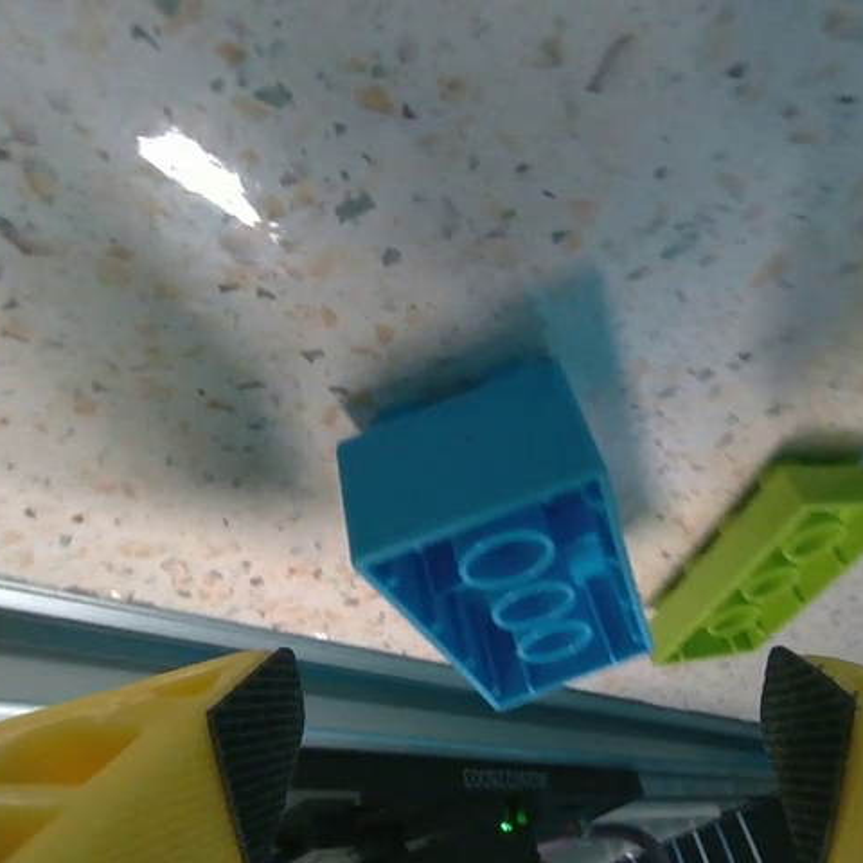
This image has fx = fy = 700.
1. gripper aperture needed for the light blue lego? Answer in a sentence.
For the light blue lego, the width is 0.030 metres.
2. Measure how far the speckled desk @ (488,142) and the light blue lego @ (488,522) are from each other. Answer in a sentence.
The distance from the speckled desk to the light blue lego is 0.045 metres.
